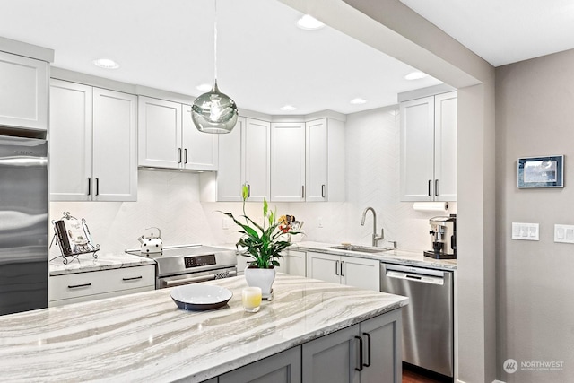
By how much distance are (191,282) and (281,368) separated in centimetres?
223

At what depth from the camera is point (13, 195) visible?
97.1 inches

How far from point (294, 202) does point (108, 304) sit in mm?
3115

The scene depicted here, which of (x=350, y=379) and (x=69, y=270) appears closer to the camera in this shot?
(x=350, y=379)

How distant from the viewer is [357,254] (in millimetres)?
3713

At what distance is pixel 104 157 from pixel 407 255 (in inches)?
111

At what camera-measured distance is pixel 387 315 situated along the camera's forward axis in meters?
2.00

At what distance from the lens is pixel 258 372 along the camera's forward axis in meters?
1.38

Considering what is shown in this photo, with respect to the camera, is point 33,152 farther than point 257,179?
No

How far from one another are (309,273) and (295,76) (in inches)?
81.6

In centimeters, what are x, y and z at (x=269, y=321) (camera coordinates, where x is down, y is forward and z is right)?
(56, 168, -8)

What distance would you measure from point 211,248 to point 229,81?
175cm

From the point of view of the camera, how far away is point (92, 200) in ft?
10.6

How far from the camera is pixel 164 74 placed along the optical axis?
3.20m

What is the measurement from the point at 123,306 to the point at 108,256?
5.67 ft

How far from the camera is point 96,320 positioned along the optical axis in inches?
66.3

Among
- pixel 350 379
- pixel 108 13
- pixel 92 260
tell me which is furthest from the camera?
pixel 92 260

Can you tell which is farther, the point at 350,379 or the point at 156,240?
the point at 156,240

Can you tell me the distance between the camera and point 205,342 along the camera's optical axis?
1.43m

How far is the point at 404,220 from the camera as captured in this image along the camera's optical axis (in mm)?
4066

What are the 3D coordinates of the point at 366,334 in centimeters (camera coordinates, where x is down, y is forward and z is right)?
(68, 185, 38)

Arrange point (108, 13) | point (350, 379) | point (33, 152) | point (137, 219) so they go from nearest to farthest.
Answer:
point (350, 379), point (108, 13), point (33, 152), point (137, 219)

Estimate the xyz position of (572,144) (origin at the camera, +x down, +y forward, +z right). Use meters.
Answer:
(-0.31, 2.60, 1.90)
